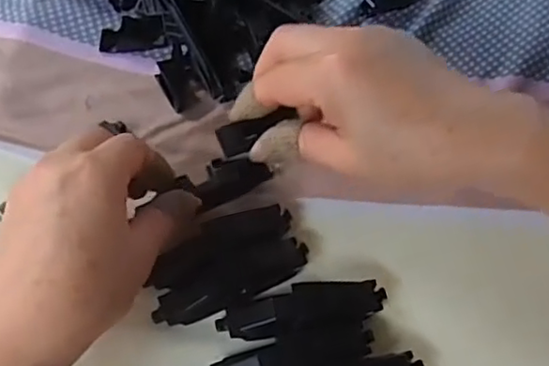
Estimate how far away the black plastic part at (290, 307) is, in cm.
30.6
